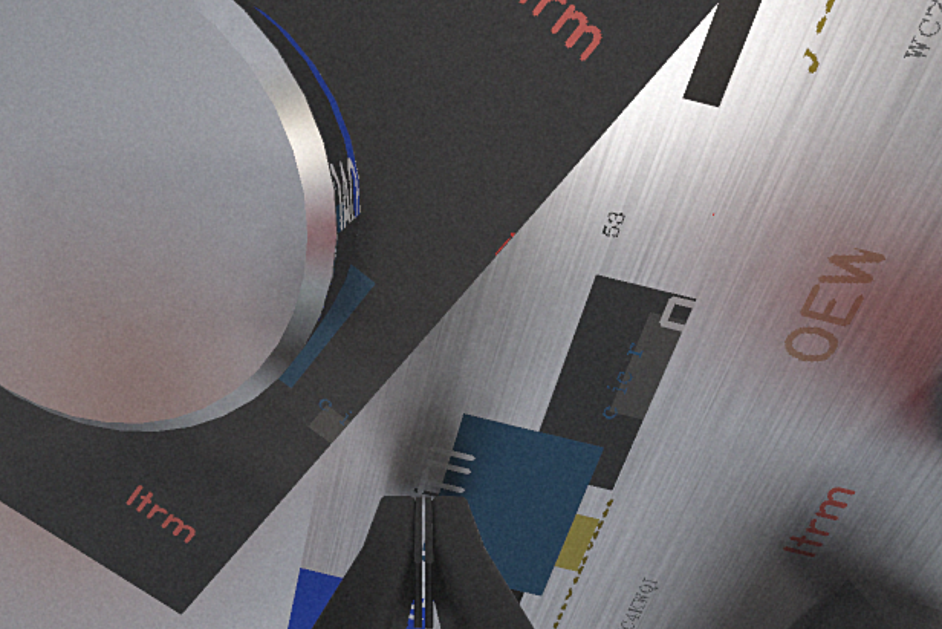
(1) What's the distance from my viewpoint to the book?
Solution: about 12.6 centimetres
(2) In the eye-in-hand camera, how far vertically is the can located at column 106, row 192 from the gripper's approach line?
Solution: 7.9 centimetres up
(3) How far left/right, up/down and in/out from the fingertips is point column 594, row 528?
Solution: 4.8 centimetres to the right, 0.5 centimetres down, 0.9 centimetres forward
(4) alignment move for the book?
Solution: 0.2 centimetres to the right, 7.9 centimetres up
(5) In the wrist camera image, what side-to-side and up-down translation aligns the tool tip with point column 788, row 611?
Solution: 10.5 centimetres to the right, 3.0 centimetres down
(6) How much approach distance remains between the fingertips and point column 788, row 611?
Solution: about 1.2 centimetres
